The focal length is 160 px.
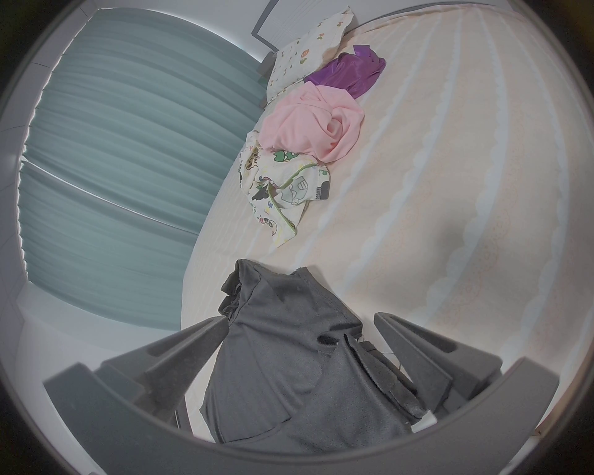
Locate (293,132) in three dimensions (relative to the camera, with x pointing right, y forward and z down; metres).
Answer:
(-0.005, 0.214, -0.157)

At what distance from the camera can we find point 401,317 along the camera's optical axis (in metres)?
0.112

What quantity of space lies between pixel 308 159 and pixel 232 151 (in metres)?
1.390

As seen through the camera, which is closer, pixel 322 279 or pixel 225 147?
pixel 322 279

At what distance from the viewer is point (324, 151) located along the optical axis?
0.219 meters

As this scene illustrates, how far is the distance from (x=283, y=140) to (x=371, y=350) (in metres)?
0.283

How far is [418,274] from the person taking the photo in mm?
114

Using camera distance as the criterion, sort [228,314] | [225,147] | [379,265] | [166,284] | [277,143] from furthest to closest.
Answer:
[166,284] > [225,147] > [228,314] > [277,143] > [379,265]

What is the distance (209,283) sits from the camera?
1.707ft

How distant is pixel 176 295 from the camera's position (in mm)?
1657

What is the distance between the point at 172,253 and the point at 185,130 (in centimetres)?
119.1

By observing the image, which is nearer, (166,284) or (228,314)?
(228,314)

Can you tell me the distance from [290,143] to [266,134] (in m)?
0.045

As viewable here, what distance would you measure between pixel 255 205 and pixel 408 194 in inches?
9.48

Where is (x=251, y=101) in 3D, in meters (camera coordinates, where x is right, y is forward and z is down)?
(-0.412, 1.150, -1.226)

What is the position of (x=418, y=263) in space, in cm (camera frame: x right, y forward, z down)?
(10.4, 11.6, 2.2)

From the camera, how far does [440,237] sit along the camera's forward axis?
0.352ft

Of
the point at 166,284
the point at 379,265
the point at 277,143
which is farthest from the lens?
the point at 166,284

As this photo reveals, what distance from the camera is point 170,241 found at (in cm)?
135.9

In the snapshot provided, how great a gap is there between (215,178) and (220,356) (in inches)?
56.10

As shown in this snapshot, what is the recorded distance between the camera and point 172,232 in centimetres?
133.4

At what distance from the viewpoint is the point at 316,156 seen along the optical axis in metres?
0.228

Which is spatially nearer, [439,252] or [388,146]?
[439,252]
